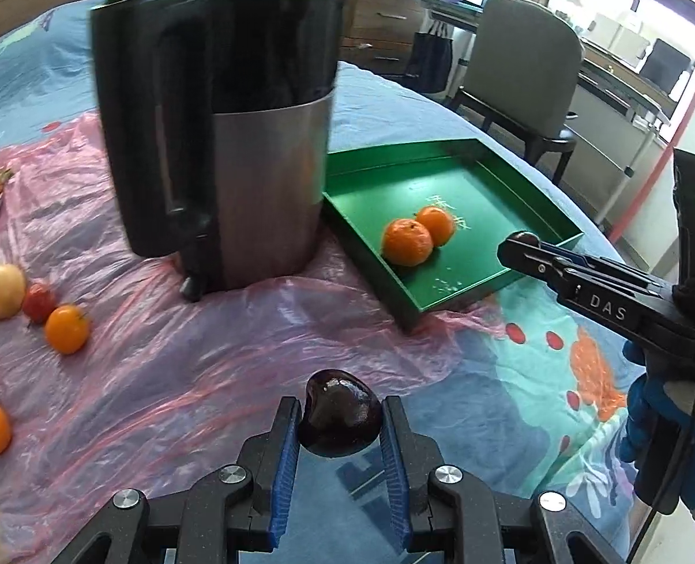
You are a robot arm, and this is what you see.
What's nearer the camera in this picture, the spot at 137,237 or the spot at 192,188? The spot at 137,237
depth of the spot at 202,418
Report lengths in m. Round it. 0.21 m
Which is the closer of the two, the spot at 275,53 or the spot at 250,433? The spot at 275,53
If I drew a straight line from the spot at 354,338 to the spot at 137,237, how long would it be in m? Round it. 0.17 m
